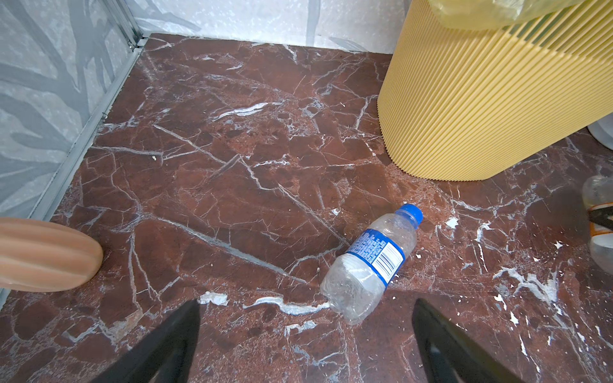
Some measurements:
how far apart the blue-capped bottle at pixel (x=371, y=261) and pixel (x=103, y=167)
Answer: 384 millimeters
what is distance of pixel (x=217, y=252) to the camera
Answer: 272 millimeters
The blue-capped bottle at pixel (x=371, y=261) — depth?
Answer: 226 millimeters
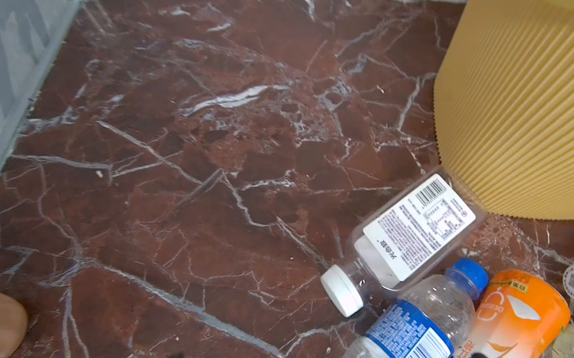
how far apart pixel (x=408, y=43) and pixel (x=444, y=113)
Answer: 133 millimeters
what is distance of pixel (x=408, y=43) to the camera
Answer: 385 millimeters
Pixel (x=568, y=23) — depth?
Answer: 140 millimeters
